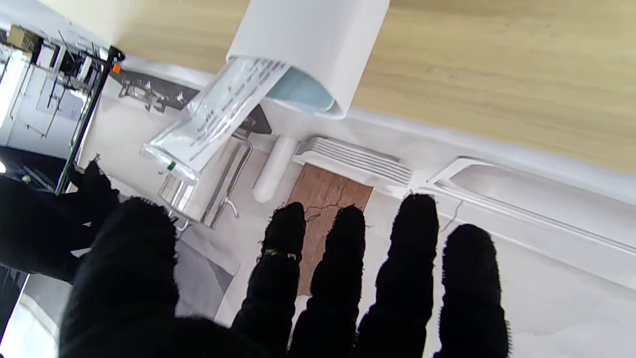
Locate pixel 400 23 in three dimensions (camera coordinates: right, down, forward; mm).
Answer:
(87, -162, 265)

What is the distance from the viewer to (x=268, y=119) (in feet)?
2.229

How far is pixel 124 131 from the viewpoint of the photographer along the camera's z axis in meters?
0.940

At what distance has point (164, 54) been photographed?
29.64 inches

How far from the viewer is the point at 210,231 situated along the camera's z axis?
68.9 centimetres

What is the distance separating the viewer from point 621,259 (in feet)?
1.264

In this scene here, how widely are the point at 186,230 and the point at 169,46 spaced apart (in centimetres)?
46.4

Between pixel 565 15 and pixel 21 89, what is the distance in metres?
5.976

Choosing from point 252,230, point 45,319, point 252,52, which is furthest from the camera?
point 45,319

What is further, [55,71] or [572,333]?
[55,71]

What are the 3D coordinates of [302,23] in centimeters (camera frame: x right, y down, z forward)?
(-0.6, -10.6, 17.3)

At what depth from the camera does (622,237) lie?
1.254 feet

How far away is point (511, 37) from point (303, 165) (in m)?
0.445

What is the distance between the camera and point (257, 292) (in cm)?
10.9

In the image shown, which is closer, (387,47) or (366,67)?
(387,47)

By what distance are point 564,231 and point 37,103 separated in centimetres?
602.7

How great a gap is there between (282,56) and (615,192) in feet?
1.652

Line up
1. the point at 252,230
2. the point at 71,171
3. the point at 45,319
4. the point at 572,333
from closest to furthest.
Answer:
the point at 71,171 < the point at 572,333 < the point at 252,230 < the point at 45,319

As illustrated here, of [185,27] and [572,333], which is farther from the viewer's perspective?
[185,27]

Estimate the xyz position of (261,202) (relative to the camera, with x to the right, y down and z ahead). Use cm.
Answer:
(-12.0, 3.2, 64.2)

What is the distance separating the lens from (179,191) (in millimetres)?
742

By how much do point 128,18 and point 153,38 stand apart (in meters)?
0.075

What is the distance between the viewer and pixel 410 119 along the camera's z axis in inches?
19.88
